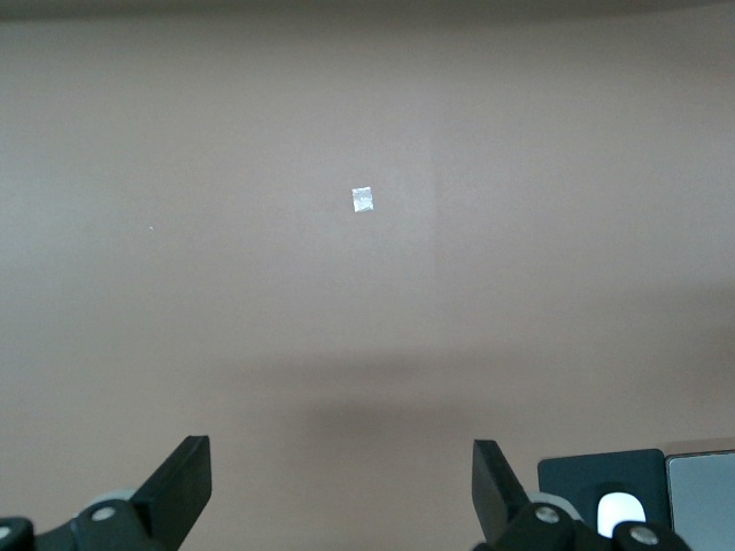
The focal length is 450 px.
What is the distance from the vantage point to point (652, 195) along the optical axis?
55.9cm

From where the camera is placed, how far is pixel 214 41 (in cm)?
56.6

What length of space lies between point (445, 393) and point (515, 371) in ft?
0.31

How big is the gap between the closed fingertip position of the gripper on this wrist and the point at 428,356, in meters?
0.42

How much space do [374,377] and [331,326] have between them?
8.7 cm

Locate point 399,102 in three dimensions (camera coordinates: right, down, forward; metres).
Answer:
(0.035, -0.226, 0.563)

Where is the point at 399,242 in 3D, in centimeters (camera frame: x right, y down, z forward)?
(3.6, -4.8, 57.2)

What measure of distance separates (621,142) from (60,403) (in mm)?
812

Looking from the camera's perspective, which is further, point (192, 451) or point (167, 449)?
point (167, 449)

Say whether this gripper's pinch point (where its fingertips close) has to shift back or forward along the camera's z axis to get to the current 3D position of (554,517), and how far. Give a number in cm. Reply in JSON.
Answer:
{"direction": "back", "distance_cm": 6.2}

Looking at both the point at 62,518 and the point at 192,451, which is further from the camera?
the point at 62,518

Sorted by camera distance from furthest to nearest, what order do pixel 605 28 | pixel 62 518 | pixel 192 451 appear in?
pixel 62 518 > pixel 605 28 > pixel 192 451

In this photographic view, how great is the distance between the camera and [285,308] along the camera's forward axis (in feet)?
1.91

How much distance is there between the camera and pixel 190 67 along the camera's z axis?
1.867 ft

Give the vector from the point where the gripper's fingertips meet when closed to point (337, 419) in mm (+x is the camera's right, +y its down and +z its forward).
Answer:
(-34, 121, 420)

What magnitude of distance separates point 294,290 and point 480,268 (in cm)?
24.2

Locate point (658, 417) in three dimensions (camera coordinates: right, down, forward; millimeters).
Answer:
(372, 177, 571)

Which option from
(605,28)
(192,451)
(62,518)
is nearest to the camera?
(192,451)

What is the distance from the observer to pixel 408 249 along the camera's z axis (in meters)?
0.57

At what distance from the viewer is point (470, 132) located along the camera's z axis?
56.2cm

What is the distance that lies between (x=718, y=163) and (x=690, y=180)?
0.04 metres

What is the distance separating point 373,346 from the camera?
579mm

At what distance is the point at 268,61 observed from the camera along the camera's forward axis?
0.56 meters

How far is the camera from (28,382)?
0.60 m

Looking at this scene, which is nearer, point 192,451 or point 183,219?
point 192,451

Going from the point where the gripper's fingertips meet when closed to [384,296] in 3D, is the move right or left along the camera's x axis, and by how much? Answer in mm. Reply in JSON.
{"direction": "right", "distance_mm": 27}

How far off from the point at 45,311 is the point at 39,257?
2.86 inches
